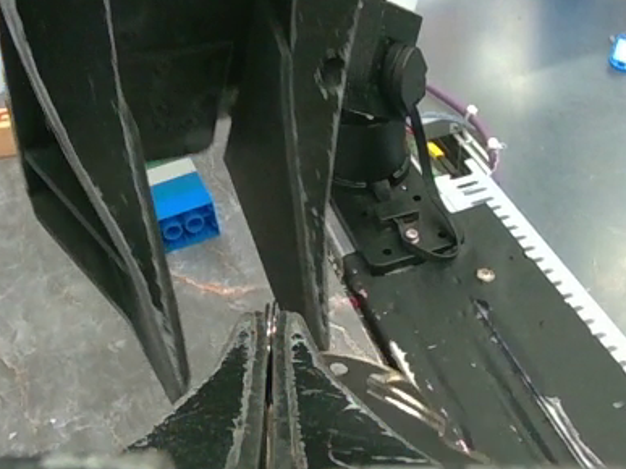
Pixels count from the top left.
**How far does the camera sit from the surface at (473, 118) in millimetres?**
563 millimeters

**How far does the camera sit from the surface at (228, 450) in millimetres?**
78 millimeters

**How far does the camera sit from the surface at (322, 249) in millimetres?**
188 millimeters

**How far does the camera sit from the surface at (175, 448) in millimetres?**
77 millimeters

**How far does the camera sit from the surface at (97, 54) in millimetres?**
146 millimeters

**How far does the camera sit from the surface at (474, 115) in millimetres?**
564 millimeters

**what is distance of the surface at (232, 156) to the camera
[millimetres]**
209 millimeters

